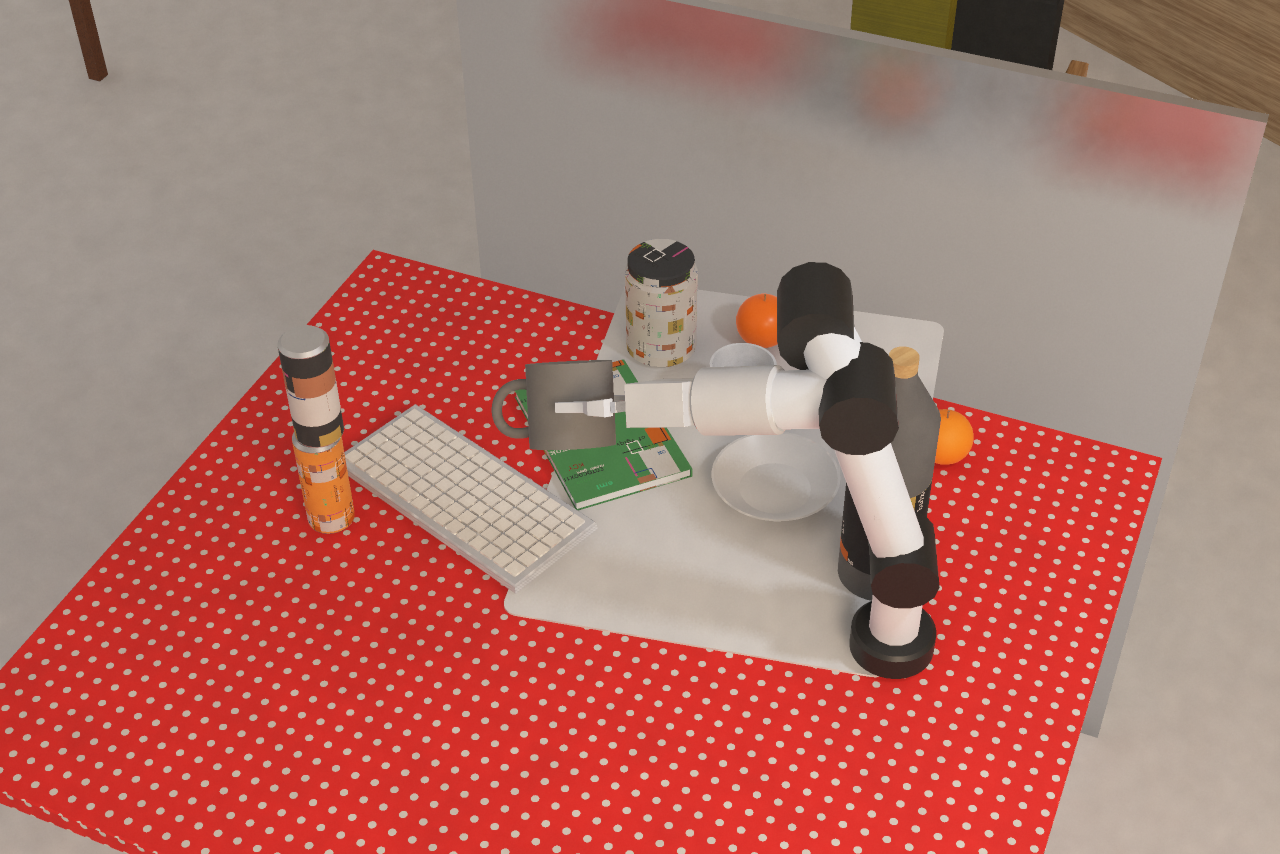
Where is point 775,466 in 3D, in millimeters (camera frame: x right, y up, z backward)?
(158, -46, -2040)

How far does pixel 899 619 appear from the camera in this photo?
1.772 meters

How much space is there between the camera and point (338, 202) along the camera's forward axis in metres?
3.991

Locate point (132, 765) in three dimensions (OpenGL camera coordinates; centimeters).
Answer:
(-50.6, -33.8, -174.4)

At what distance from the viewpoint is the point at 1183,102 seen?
6.880 ft

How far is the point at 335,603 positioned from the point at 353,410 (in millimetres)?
312

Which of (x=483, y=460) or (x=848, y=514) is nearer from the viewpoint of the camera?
(x=848, y=514)

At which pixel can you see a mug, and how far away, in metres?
(553,390), 1.596 metres

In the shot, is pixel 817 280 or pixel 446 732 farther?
pixel 446 732

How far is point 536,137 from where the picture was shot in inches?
99.47

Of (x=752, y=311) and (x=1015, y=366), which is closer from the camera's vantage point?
(x=752, y=311)

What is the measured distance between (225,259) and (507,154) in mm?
1456

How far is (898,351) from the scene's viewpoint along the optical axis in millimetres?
1716

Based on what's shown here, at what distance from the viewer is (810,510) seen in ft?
6.454

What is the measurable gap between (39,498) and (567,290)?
4.045 feet

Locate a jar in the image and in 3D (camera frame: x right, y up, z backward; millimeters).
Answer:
[661,303], at (26, 148, -2101)

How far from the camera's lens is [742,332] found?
217.8cm

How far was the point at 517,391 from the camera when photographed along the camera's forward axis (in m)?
2.127

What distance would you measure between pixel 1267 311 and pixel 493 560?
232.8 cm
